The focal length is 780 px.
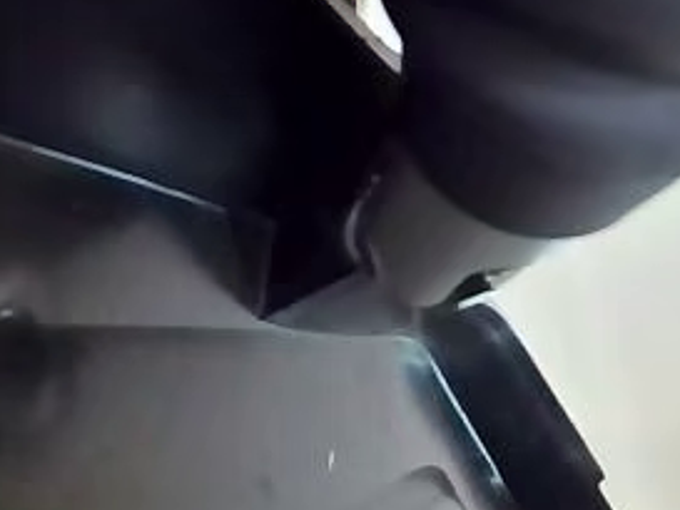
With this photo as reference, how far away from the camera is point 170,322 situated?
0.348ft

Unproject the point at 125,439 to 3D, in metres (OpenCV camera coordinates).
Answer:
(-0.025, 0.021, 0.090)

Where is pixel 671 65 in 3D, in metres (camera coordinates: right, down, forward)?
(0.028, -0.016, 0.069)

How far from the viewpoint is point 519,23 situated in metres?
0.07

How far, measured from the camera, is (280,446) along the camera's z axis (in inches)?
4.62

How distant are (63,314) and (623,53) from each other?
65 millimetres

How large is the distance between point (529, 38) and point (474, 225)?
0.094ft

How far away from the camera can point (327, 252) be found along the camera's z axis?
0.13m

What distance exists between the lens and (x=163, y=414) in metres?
0.10

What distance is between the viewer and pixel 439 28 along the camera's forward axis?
0.07 meters

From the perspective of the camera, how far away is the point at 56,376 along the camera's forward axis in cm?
8.5

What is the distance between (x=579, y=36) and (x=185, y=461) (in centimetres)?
6.6

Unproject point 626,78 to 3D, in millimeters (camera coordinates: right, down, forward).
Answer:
(25, -16, 72)

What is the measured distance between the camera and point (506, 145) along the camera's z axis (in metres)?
0.08

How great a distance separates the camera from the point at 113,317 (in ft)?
0.32
